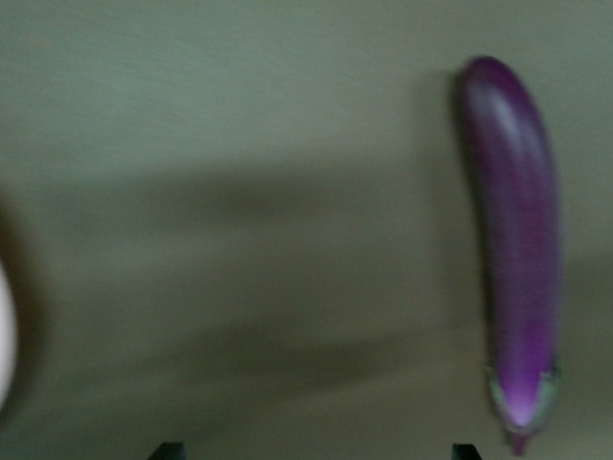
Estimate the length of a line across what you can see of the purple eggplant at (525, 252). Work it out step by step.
Actual size ≈ 3.8 cm
Edge pixels: (485, 257), (558, 249)
Apparent size = √((558 − 485)² + (257 − 249)²) = 73 px
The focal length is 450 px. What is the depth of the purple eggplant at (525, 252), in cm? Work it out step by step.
Depth = focal length × actual size / apparent size = 450 × 3.8 / 73 = 23.4 cm
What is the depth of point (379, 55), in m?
0.22
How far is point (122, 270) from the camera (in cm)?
22.2
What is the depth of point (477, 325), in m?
0.28
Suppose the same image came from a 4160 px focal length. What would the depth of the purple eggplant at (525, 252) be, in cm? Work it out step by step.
Depth = focal length × actual size / apparent size = 4160 × 3.8 / 73 = 216.5 cm
